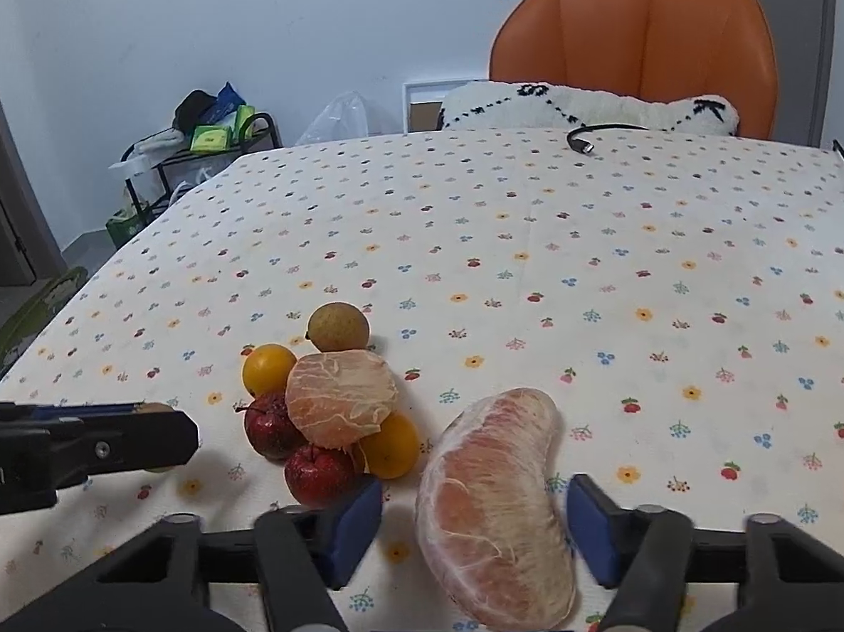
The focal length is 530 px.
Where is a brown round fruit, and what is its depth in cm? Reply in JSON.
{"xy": [336, 328], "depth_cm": 21.5}
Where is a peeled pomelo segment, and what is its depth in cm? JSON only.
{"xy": [341, 394], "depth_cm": 16.2}
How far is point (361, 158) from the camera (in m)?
0.43
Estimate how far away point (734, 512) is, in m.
0.16
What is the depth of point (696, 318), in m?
0.23
